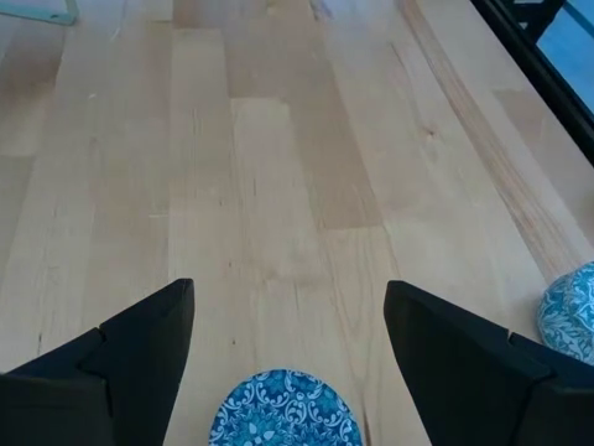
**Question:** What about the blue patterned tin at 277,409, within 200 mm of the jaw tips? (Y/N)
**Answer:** Y.

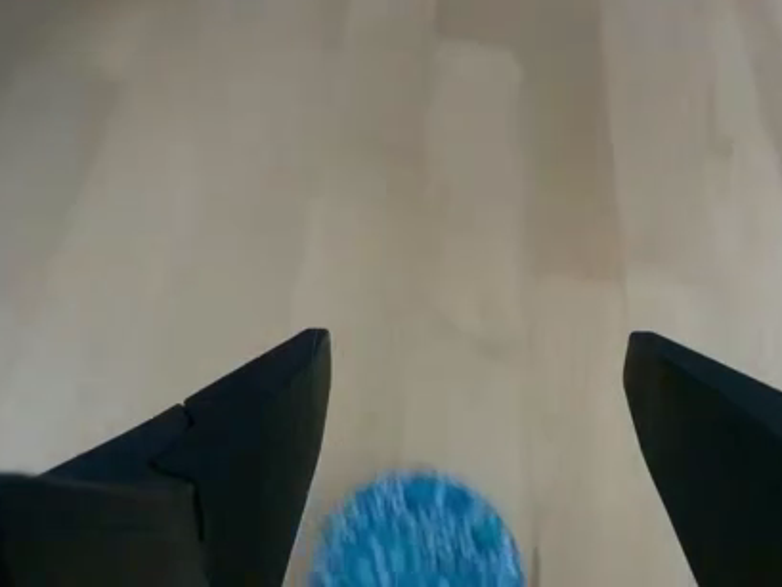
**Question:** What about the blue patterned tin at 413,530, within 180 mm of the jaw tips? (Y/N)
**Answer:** Y.

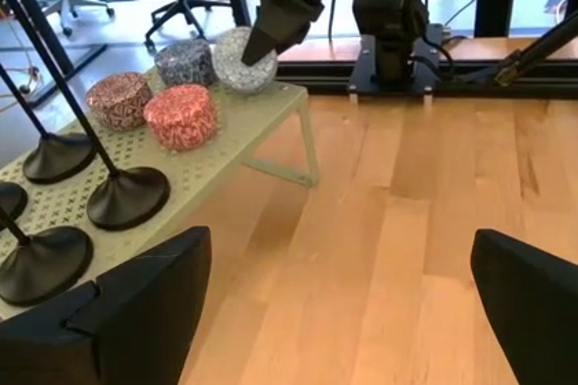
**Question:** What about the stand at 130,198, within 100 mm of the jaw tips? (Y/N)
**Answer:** N.

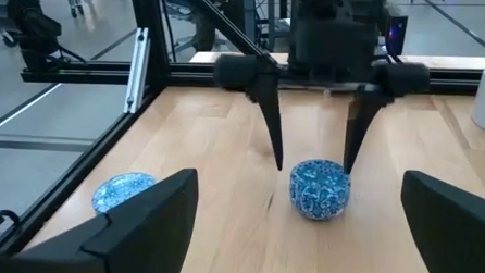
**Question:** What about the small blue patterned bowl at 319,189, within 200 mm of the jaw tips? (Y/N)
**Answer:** N.

